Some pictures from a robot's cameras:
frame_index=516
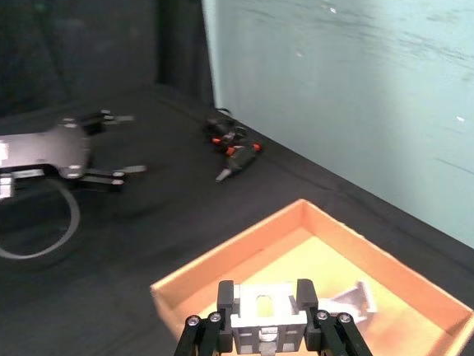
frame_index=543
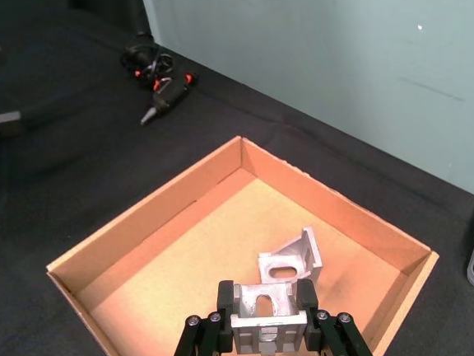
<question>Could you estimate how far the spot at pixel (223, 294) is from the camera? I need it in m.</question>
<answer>0.147 meters.</answer>
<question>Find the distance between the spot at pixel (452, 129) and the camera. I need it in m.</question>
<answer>0.559 meters.</answer>
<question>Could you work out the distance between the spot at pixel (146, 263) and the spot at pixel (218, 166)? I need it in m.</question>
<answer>0.112 meters.</answer>
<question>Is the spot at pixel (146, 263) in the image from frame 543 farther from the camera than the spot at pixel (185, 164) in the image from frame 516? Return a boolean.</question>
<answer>False</answer>
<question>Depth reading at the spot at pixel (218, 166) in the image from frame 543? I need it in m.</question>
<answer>0.320 meters.</answer>
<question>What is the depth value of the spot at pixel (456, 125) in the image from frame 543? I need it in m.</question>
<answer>0.550 meters.</answer>
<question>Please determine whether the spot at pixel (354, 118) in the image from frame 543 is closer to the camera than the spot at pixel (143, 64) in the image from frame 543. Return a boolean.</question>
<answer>False</answer>
